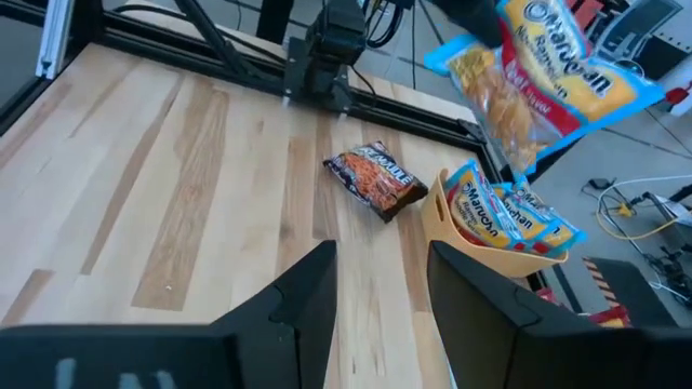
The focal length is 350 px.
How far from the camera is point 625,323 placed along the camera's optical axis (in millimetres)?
412

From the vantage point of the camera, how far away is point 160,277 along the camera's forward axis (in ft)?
1.18

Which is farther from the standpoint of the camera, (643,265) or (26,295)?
(643,265)

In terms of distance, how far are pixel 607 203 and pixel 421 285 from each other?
286.8 centimetres

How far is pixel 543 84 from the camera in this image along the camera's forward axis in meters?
0.28

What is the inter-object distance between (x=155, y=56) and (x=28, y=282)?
0.40 metres

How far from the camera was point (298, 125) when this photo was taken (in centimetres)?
60.2

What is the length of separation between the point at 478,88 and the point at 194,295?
34.5 centimetres

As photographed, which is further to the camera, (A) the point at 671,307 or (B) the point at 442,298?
(A) the point at 671,307

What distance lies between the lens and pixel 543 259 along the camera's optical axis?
493mm

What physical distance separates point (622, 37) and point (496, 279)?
5214 mm

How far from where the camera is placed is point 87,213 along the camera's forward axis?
1.228 feet

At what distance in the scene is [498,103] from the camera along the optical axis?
305 mm

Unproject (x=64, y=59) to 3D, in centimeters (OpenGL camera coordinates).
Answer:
(-40.6, 19.5, -49.4)

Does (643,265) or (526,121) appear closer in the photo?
(526,121)

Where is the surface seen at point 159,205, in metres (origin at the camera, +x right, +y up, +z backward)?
(-0.224, -0.011, -0.411)

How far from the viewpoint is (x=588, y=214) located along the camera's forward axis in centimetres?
245.2

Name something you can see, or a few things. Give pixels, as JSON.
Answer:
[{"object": "yellow-and-blue packets", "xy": [506, 212]}]
